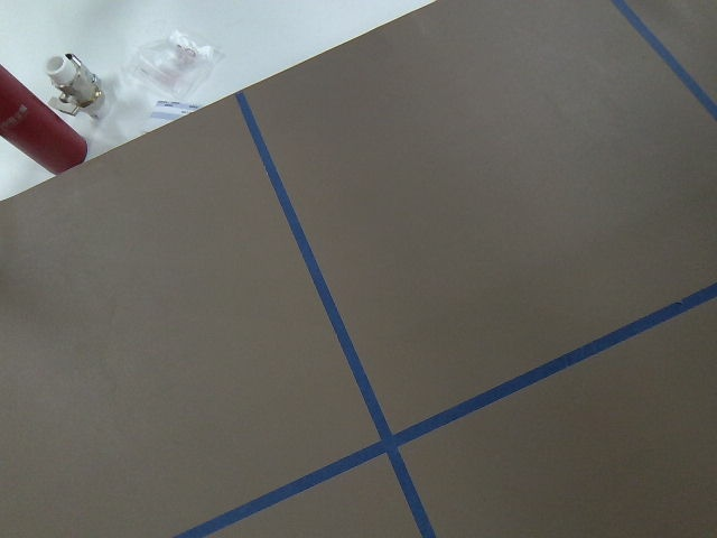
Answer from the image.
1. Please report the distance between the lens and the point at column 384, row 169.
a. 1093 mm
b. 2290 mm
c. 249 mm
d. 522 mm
d
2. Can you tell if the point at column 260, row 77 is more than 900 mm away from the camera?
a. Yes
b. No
b
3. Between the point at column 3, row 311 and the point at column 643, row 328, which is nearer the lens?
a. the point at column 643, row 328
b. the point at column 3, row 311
a
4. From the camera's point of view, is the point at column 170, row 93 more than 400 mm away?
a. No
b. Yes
b
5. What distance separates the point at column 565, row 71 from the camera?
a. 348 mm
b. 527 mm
b
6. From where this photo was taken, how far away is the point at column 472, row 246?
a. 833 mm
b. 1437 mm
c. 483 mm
c
